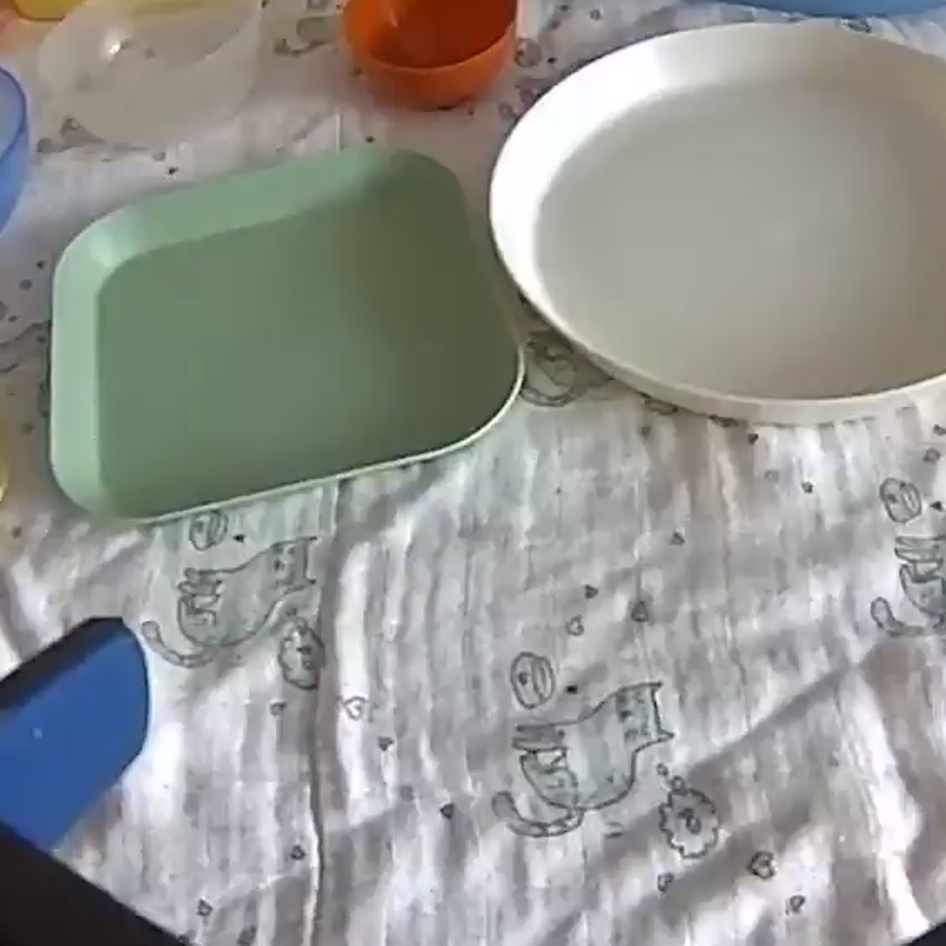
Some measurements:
### If you swept your gaze across the photo from one side edge to the other, which edge, right or left, should you start from to reach the green plate @ 307,320 as late as possible?
[a] left
[b] right
b

### Suppose the white plate @ 771,221 gets nudged to the left in the picture; would it end up more centred?
[a] yes
[b] no
a

### Would a gripper starting at the left edge of the image have less or more risk of hitting the green plate @ 307,320 than one at the right edge?
[a] less
[b] more
b

